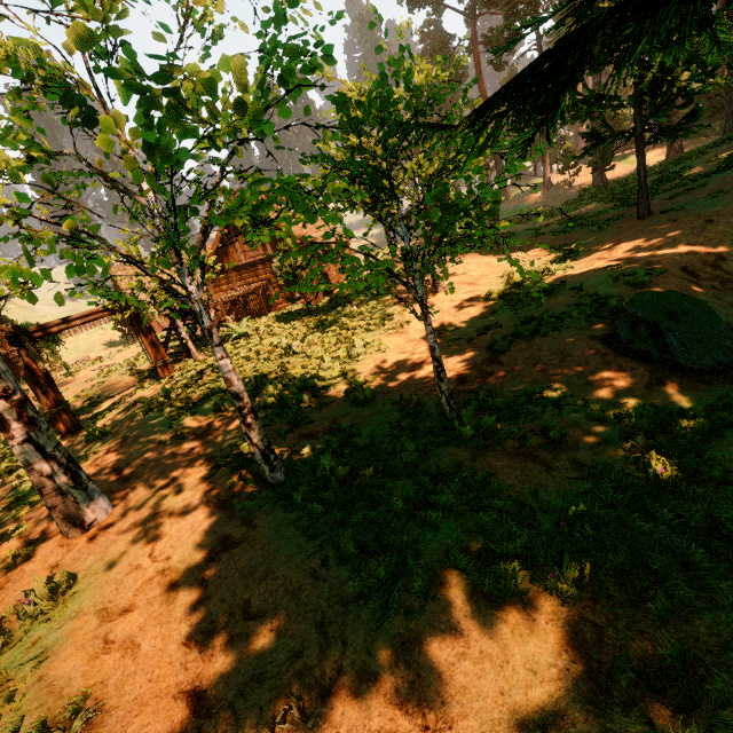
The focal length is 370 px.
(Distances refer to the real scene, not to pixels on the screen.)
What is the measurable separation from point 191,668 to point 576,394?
6.29 metres

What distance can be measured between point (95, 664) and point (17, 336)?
1183cm

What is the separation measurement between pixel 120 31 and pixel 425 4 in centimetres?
4969

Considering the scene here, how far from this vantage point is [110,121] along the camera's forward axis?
9.86 feet

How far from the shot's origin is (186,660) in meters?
3.75

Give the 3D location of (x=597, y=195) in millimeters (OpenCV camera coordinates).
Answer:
(14384, -10672, 22844)

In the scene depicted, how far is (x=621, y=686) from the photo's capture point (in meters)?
2.71

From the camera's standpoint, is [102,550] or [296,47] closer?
[296,47]

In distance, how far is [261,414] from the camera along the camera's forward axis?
9.30 m

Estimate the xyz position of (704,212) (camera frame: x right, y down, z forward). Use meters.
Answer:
(10.32, -4.70, 11.17)

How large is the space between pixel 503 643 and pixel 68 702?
423cm

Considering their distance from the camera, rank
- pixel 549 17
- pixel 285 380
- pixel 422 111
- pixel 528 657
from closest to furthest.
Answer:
1. pixel 549 17
2. pixel 528 657
3. pixel 422 111
4. pixel 285 380

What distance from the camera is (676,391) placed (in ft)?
18.2

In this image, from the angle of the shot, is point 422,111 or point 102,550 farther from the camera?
point 102,550

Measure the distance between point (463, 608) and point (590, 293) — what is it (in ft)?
26.7

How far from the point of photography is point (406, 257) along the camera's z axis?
6.29 m

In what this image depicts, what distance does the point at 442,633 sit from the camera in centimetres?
333

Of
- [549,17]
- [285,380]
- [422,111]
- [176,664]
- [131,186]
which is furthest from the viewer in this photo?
[131,186]

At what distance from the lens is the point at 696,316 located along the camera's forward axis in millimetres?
6156

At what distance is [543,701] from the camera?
275cm

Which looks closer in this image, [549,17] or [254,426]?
[549,17]

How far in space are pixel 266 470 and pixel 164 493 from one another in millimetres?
2455

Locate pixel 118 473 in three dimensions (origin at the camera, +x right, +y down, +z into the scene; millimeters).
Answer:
(-5656, 2443, 8359)
